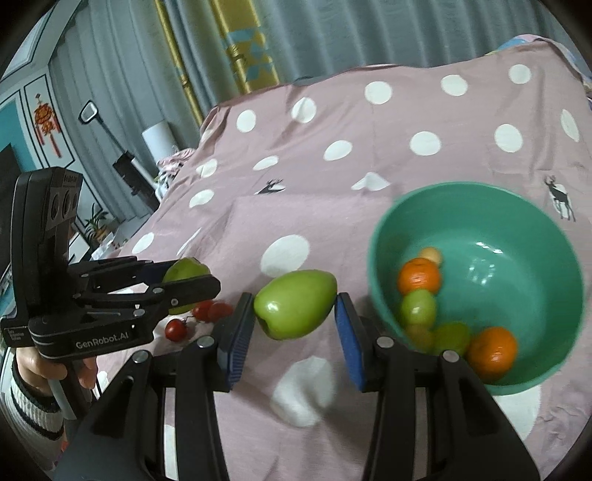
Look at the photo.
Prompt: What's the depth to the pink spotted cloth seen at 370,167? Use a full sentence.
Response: In this image, the depth of the pink spotted cloth seen at 370,167 is roughly 40.8 centimeters.

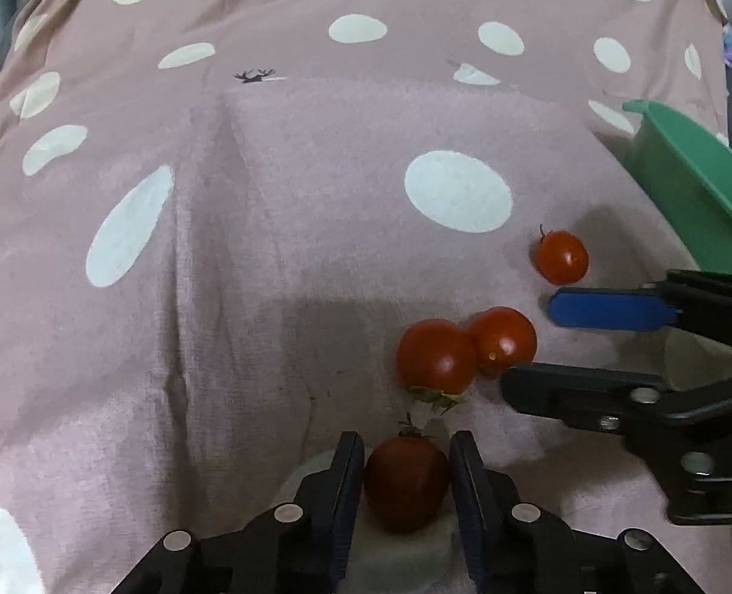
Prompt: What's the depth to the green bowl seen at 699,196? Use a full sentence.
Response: In this image, the depth of the green bowl seen at 699,196 is roughly 15.9 centimeters.

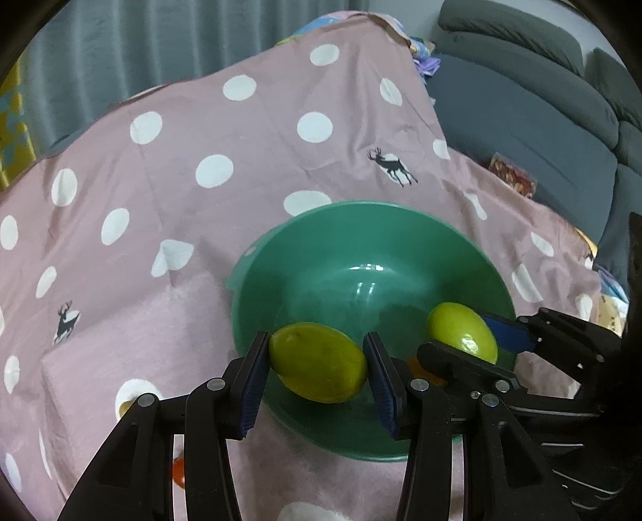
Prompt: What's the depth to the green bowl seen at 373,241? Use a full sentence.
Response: In this image, the depth of the green bowl seen at 373,241 is roughly 23.7 centimeters.

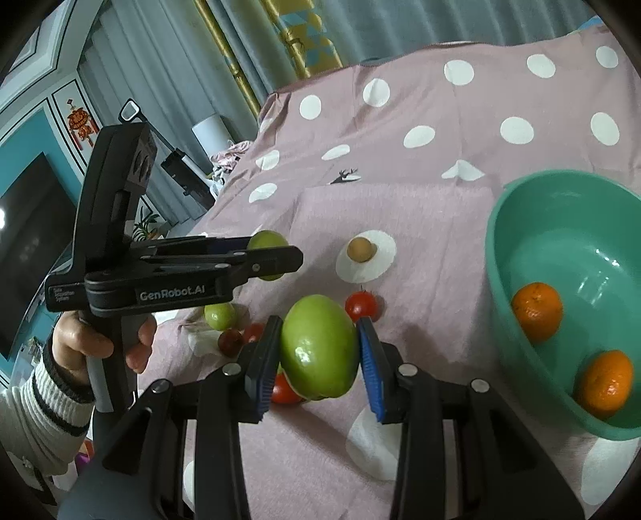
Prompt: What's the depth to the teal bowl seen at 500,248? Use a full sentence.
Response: In this image, the depth of the teal bowl seen at 500,248 is roughly 13.8 centimeters.

